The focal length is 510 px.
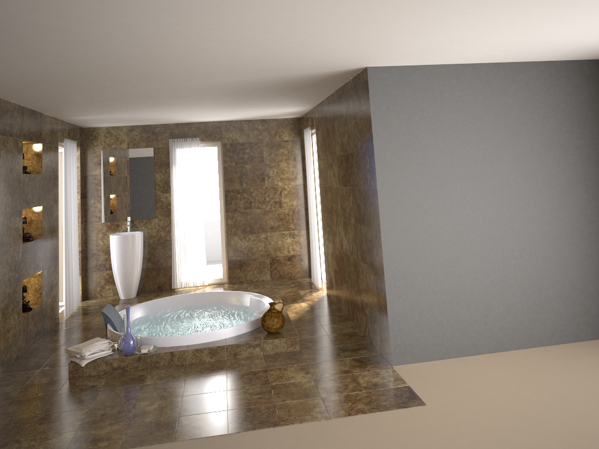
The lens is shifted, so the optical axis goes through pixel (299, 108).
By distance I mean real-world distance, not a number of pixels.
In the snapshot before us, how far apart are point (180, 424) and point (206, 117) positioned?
4477 mm

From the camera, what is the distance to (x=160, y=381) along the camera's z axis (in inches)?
162

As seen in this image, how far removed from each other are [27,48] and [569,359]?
15.2 feet

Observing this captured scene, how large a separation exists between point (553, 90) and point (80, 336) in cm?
550

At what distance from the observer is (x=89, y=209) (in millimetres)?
7518

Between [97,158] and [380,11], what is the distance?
19.8 feet

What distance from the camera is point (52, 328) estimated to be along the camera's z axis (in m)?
5.88

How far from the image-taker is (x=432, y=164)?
441cm

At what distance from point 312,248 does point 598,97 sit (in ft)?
14.0

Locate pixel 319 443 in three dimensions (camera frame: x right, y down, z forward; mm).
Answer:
(118, 2013, 3034)

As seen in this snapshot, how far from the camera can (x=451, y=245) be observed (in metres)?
4.34

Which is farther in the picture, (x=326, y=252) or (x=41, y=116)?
(x=326, y=252)

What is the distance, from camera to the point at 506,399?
344 centimetres

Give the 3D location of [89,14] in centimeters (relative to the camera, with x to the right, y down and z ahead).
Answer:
(-109, -49, 262)

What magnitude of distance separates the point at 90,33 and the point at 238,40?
2.95 feet

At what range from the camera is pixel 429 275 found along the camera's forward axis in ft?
14.0

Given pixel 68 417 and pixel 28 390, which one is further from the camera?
pixel 28 390

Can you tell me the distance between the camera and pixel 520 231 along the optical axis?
4.45 metres

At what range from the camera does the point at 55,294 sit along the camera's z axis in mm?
6076

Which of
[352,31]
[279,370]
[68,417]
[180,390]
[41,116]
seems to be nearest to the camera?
[352,31]

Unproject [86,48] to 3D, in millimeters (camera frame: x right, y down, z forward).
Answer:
(-1380, -385, 3272)

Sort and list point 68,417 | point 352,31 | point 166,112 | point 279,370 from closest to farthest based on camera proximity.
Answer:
point 352,31 → point 68,417 → point 279,370 → point 166,112

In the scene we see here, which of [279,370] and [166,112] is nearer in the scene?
[279,370]
